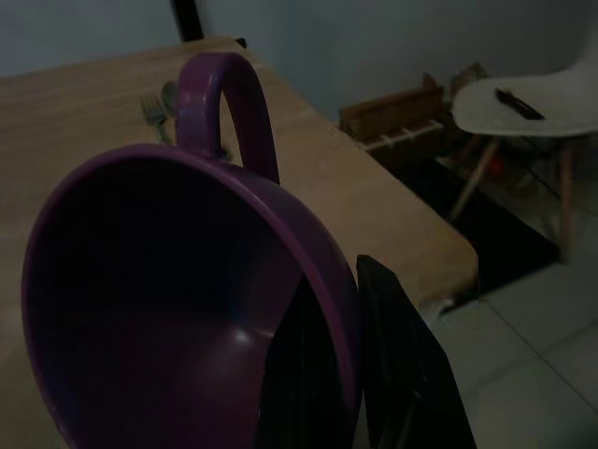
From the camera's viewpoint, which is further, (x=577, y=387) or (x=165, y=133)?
(x=577, y=387)

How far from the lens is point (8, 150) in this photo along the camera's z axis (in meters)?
0.400

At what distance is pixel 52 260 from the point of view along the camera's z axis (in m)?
0.097

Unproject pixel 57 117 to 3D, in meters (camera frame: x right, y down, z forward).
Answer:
(-0.297, -0.122, 0.462)

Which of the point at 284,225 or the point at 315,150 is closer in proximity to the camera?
the point at 284,225

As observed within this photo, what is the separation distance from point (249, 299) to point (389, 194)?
0.569 ft

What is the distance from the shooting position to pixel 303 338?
0.225 ft

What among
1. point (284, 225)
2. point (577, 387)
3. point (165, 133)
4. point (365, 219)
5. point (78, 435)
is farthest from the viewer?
point (577, 387)

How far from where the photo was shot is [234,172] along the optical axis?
0.073 meters

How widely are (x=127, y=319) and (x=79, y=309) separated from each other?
0.057 ft

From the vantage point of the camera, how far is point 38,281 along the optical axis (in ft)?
0.316

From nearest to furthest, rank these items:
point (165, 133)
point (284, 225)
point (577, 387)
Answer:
point (284, 225) < point (165, 133) < point (577, 387)

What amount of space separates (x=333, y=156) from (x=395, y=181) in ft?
0.207

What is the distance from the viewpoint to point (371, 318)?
0.075 metres

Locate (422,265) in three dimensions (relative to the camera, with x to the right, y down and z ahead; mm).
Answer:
(75, 29, 230)

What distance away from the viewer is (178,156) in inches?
2.99

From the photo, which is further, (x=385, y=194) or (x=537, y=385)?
(x=537, y=385)

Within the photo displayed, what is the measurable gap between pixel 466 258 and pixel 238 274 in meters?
0.154

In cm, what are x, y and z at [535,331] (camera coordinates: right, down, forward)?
(57.8, 28.0, 91.3)

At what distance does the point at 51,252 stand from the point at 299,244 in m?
0.069

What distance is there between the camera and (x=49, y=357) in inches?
3.95

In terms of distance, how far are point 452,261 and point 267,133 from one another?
0.164m

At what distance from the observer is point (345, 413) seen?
0.065m
